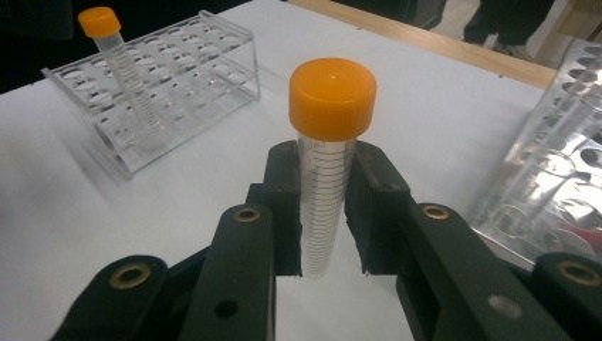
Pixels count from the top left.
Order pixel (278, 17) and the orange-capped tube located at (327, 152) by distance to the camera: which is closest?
the orange-capped tube located at (327, 152)
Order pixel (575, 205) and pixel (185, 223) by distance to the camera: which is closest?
pixel (575, 205)
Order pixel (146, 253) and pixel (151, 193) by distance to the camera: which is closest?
pixel (146, 253)
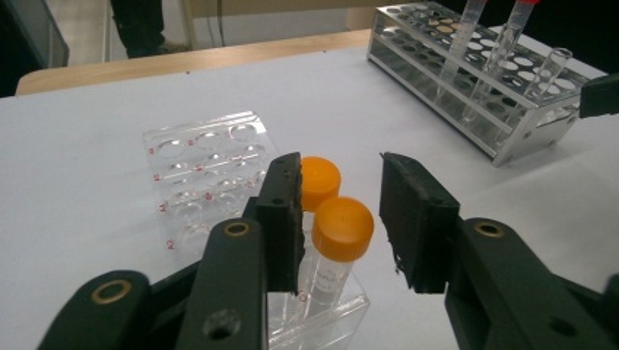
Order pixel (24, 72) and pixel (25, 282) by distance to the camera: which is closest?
pixel (25, 282)
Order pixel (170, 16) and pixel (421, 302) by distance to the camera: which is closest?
pixel (421, 302)
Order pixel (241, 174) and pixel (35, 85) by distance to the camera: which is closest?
pixel (241, 174)
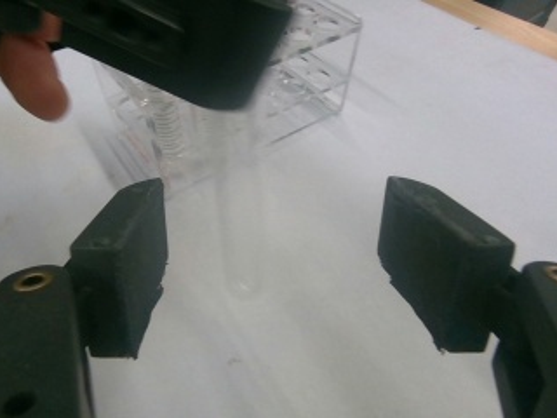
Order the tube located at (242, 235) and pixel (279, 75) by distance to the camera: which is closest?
the tube located at (242, 235)
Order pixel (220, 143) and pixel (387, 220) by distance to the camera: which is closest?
pixel (387, 220)
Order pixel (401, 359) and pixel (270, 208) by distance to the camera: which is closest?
pixel (401, 359)
